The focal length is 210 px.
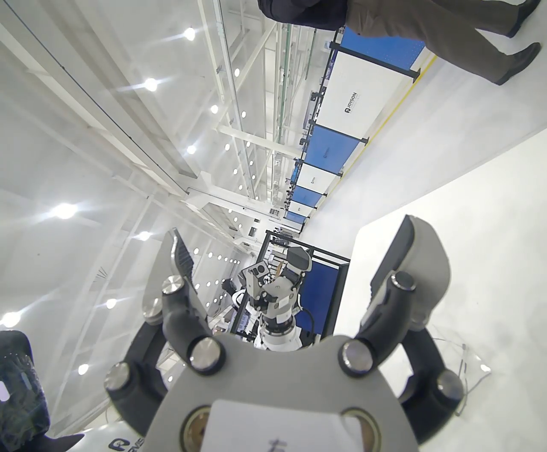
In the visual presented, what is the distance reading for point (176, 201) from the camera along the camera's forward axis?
524.9 cm

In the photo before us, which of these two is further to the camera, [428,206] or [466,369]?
[428,206]

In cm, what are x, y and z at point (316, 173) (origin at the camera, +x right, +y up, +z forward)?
(91.0, 99.8, 498.9)

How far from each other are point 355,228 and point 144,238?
441.8cm

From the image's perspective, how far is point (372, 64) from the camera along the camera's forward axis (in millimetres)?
2659

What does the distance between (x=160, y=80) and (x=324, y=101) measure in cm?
278.1

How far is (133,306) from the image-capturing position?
4508 millimetres

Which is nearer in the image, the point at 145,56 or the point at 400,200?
the point at 400,200

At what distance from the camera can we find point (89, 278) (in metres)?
3.391

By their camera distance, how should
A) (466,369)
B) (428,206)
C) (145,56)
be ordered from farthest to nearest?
1. (145,56)
2. (428,206)
3. (466,369)

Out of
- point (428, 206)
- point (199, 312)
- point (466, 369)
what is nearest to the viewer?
point (199, 312)

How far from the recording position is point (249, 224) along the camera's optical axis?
6.569 metres

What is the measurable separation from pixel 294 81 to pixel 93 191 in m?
4.488

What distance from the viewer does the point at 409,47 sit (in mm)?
2351

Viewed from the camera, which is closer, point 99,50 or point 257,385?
point 257,385

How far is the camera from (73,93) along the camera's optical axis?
2368mm

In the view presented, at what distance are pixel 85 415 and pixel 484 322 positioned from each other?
21.556 ft

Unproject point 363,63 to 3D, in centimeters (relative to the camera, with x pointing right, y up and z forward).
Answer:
(111.9, 200.9, 267.3)

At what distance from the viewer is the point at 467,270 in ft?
1.128

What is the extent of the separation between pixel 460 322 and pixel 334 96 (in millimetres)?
3657

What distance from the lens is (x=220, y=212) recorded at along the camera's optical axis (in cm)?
667.9

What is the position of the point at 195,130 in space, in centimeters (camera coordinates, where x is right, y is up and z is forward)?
(-185.1, 186.7, 448.5)

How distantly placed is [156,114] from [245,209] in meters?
3.107
